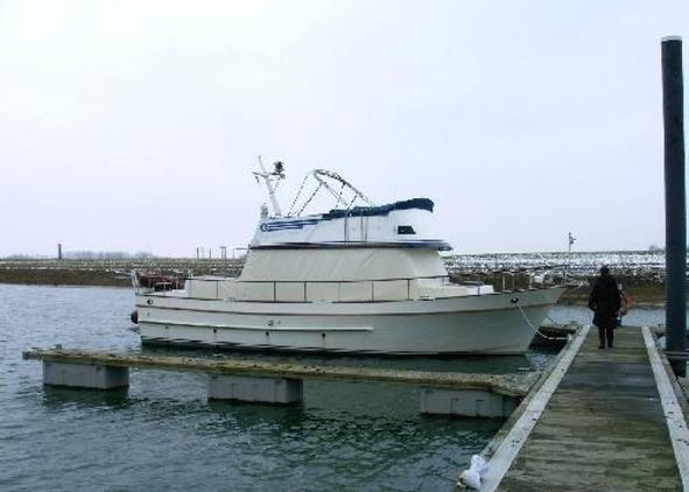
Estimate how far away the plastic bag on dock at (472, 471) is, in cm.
659.0
